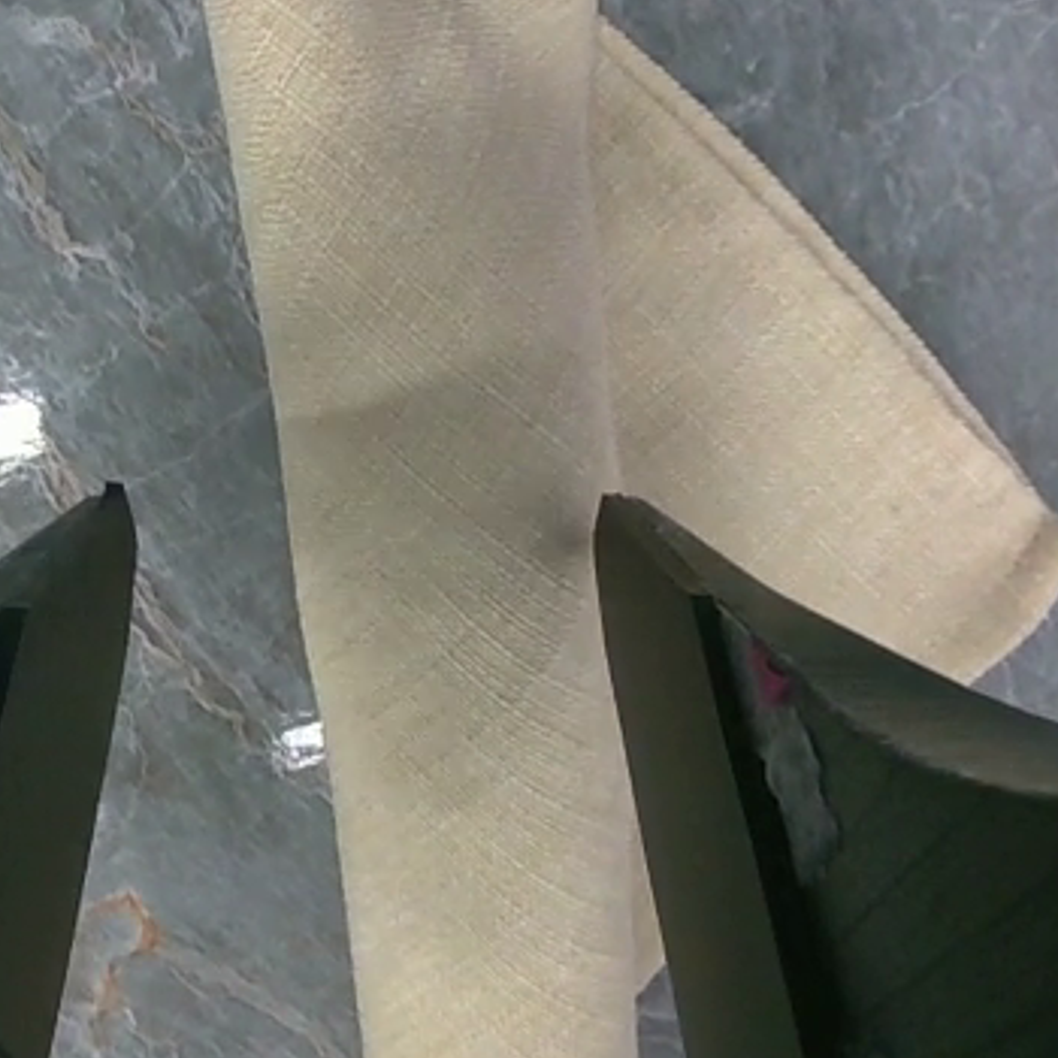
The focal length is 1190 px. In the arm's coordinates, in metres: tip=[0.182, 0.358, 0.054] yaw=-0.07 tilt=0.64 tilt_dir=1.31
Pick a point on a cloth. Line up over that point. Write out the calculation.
Cloth: pixel (542, 297)
Spot straight below the gripper: (352, 495)
Error right in the image: about 0.026 m
Error up in the image: about 0.026 m
Image right, in the arm's axes = (cos(yaw), sin(yaw)) = (cos(-0.07), sin(-0.07)) = (0.998, -0.070)
Image up, in the arm's axes = (-sin(yaw), cos(yaw)) = (0.070, 0.998)
Move = error right * image right + error up * image up = 0.026 * (0.998, -0.070) + 0.026 * (0.070, 0.998) = (0.028, 0.024) m
Target = tip + move = (0.182, 0.358) + (0.028, 0.024) = (0.210, 0.382) m
Distance to move = sqrt(0.028^2 + 0.024^2) = 0.037 m
Lined up to begin with (within 0.02 m)? 0.037 >= 0.02, so no
